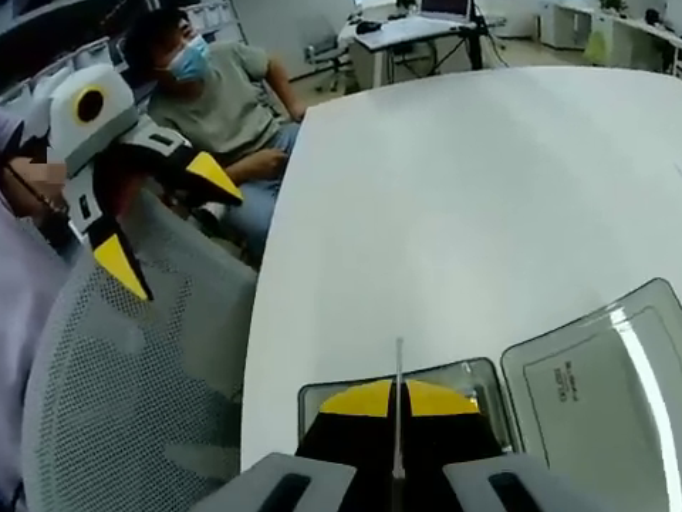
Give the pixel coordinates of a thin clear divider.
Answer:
[398, 393]

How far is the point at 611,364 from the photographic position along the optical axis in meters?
0.103

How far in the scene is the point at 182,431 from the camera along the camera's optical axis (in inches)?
7.95

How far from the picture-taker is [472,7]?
1.493 feet

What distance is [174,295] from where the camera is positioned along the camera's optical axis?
247 mm

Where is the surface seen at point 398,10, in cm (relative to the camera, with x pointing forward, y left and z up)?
(180.3, -37.6, 199.6)

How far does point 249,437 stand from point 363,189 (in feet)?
0.949

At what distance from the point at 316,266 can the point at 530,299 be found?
0.651 ft

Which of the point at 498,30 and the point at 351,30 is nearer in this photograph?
the point at 351,30

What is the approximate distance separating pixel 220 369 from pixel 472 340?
0.224m

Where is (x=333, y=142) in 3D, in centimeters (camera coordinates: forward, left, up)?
(46.5, 1.6, 18.3)

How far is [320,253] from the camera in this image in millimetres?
307

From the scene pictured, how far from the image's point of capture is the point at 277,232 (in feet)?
1.160

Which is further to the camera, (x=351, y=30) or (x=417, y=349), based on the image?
(x=351, y=30)

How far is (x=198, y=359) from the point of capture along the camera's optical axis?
0.244m

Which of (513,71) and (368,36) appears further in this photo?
(368,36)

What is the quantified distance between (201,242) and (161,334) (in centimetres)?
10.4

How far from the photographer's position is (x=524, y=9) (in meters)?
2.587
